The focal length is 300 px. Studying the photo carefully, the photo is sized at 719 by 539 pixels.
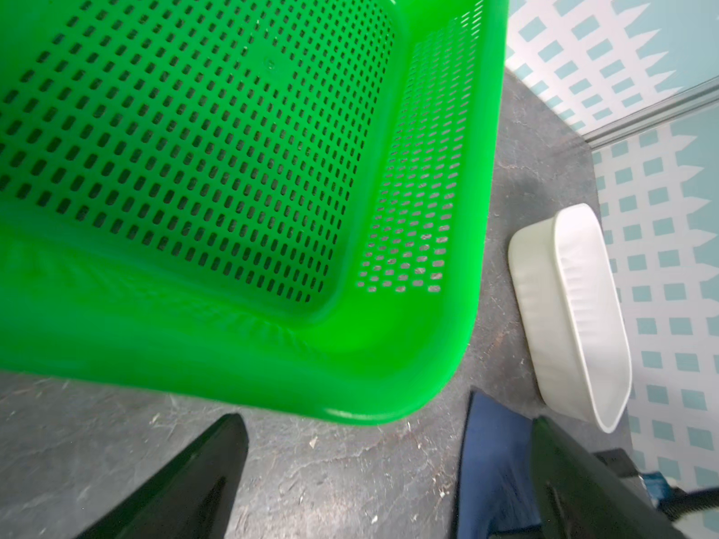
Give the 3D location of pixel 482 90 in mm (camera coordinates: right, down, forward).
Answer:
(87, -118, 203)

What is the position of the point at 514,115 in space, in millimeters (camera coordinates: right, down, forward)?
(231, -214, 425)

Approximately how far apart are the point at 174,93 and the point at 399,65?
0.648ft

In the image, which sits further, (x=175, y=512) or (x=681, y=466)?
(x=681, y=466)

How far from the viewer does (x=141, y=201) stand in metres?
0.17

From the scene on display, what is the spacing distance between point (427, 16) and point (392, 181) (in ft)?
0.56

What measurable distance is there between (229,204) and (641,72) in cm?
70.0

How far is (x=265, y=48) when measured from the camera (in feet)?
0.70

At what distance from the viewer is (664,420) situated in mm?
529

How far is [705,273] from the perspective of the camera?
0.49 metres

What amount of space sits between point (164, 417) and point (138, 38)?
0.19 meters

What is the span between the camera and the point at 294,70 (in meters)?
0.22

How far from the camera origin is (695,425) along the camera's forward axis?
494mm

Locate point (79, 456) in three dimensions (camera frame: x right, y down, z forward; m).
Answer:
(-0.122, 0.077, 0.147)

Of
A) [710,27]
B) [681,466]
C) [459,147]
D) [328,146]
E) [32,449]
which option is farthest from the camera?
[681,466]

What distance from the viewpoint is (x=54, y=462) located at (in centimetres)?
14.3

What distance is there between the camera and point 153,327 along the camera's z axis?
3.38 inches

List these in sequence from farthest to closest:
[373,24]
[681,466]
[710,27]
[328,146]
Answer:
[681,466]
[710,27]
[373,24]
[328,146]

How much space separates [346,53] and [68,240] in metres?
0.22

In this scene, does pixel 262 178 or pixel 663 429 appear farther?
pixel 663 429

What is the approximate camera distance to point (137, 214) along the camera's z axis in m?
0.16

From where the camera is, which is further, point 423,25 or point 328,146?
point 423,25

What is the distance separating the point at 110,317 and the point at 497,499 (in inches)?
13.97
